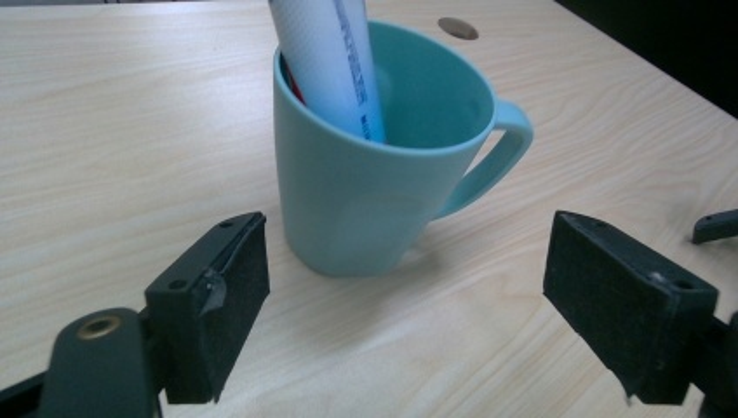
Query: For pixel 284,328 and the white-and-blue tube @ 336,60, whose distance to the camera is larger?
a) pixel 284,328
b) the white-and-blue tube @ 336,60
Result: a
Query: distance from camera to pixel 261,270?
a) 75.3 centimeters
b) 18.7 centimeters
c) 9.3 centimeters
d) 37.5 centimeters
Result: c
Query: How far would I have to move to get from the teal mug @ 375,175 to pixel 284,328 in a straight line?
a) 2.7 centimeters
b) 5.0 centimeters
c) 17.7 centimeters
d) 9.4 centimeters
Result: d
